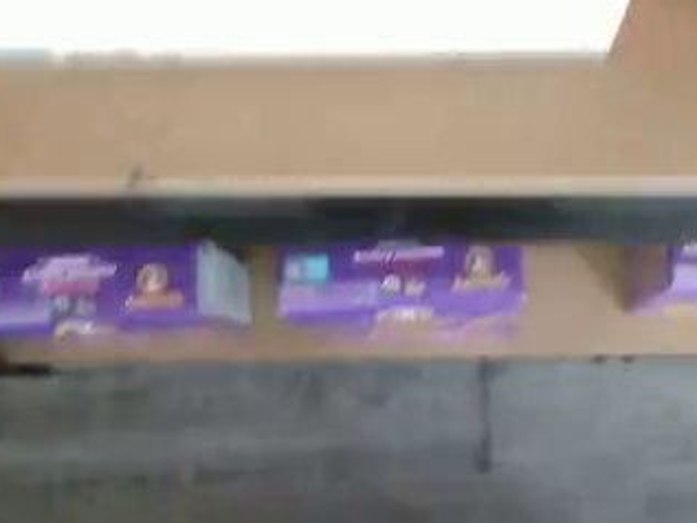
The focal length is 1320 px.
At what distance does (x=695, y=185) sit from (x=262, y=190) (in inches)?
3.80

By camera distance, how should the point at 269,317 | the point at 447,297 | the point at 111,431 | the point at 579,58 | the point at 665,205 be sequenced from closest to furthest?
the point at 579,58 < the point at 665,205 < the point at 447,297 < the point at 269,317 < the point at 111,431

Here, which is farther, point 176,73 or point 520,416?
point 520,416

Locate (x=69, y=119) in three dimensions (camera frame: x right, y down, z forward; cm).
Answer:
(-6.1, -3.1, 30.0)

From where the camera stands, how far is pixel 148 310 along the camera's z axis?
76.2 cm

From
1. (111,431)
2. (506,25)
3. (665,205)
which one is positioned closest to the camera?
(506,25)

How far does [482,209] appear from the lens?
317 mm

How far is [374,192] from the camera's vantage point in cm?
29.9

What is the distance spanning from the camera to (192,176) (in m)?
0.296

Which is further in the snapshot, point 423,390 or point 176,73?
point 423,390

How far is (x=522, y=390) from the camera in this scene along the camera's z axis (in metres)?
1.003

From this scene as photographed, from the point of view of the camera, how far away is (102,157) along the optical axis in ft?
0.978

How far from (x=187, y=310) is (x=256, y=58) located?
0.478 metres

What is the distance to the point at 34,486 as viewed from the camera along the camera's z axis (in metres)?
1.033

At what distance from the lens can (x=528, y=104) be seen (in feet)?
0.953

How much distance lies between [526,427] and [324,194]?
0.727m

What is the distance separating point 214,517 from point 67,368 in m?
0.160

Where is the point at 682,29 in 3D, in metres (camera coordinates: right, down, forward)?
(0.074, -0.052, 0.288)

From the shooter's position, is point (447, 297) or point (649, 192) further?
point (447, 297)

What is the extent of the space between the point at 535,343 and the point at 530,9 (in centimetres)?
69.5

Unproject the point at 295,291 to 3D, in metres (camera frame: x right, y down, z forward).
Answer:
(-0.029, 0.016, 0.747)

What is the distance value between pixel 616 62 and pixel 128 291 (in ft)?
1.653

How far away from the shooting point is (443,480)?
100.2cm
